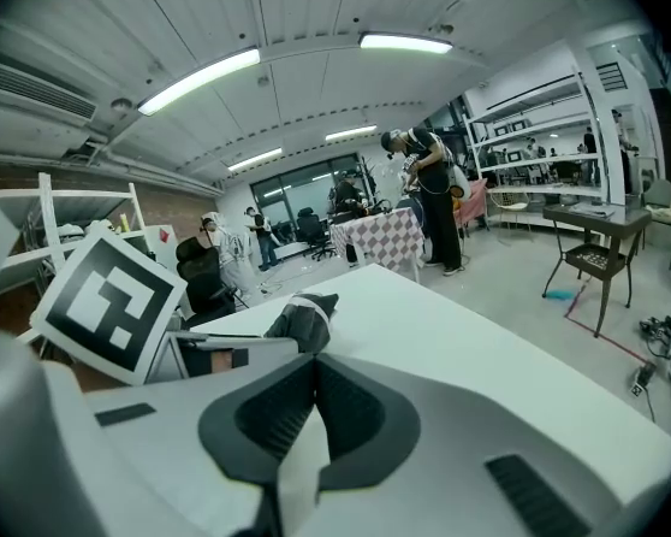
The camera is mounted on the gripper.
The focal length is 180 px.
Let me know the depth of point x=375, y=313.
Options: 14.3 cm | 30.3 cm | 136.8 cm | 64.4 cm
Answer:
30.3 cm
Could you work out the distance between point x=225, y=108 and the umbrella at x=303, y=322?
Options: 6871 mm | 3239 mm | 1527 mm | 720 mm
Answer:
3239 mm
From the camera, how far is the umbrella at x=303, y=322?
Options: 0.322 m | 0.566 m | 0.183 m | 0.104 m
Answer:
0.183 m
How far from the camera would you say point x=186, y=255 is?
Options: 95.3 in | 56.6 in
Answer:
56.6 in
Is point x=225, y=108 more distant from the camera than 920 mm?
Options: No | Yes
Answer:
Yes
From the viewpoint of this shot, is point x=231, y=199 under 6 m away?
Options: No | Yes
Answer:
Yes
